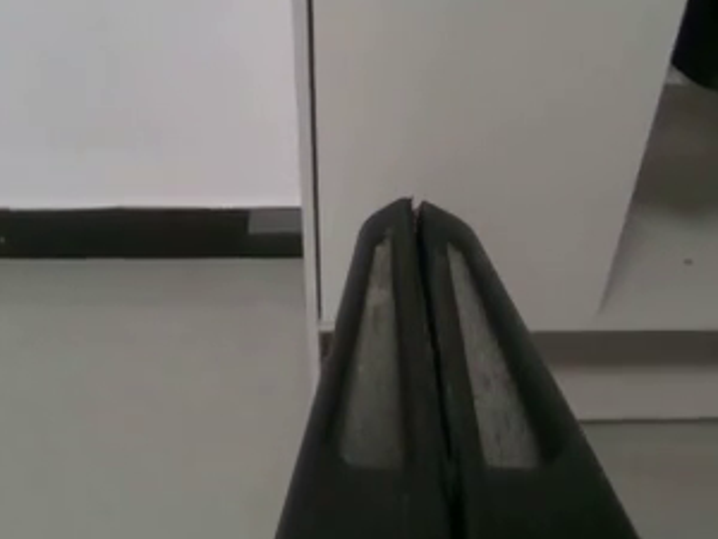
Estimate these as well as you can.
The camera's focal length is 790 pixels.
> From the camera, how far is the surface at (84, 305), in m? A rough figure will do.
That's 0.86 m.
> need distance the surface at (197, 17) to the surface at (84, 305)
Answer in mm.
I'd say 334 mm.
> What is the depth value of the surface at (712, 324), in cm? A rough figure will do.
Maybe 67 cm.
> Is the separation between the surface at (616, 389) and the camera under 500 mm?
no
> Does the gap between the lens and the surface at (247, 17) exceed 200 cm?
no
